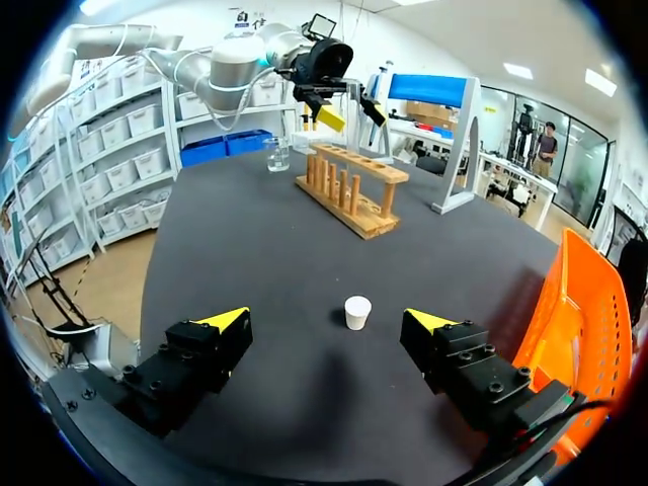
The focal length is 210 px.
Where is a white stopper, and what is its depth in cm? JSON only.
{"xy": [355, 311], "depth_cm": 15.9}
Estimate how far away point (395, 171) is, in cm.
27.1
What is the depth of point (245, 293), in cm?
20.4
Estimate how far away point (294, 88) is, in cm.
26.2
